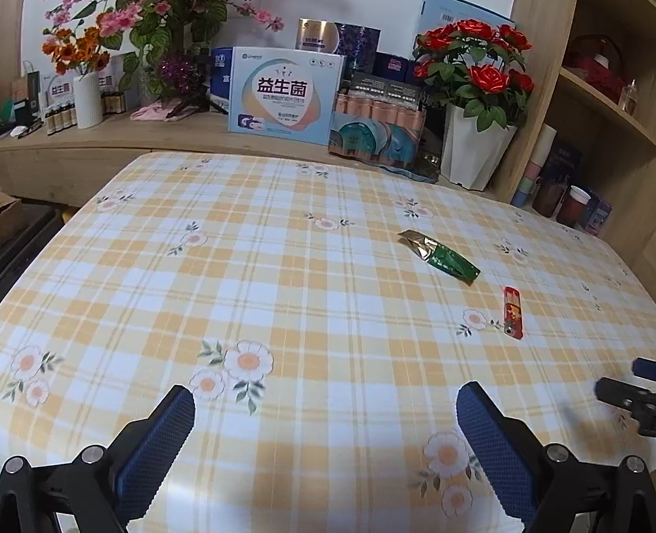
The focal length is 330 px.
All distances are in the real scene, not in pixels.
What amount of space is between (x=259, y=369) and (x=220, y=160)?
1.409ft

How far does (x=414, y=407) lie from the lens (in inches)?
9.24

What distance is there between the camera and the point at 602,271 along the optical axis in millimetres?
518

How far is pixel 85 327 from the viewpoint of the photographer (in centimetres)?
23.2

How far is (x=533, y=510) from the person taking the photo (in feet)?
0.161

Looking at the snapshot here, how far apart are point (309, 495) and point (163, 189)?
1.458 ft

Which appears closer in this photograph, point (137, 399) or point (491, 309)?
point (137, 399)

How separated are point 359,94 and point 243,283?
638 millimetres

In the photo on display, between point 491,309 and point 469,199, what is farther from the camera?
point 469,199

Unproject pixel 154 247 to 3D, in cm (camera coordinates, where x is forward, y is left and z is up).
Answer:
(33.3, 19.7, 2.5)

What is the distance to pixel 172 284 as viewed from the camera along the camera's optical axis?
0.294m

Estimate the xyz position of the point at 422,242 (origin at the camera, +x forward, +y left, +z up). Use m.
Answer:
(0.398, -0.118, 0.032)

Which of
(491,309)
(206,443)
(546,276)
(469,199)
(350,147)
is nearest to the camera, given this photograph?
(206,443)

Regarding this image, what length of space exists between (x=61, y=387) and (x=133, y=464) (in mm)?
210

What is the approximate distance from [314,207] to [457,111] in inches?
17.21

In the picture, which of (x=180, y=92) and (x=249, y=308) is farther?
(x=180, y=92)

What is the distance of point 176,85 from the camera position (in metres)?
0.842

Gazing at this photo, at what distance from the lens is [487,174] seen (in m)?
0.695

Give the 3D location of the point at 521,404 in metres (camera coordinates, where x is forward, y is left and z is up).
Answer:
(0.247, -0.183, -0.126)

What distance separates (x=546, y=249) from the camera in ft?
1.697

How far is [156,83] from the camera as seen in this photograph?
814mm

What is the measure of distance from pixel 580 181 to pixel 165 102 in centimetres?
140.5

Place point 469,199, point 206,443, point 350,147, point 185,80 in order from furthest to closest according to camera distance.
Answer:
point 185,80 > point 350,147 > point 469,199 > point 206,443
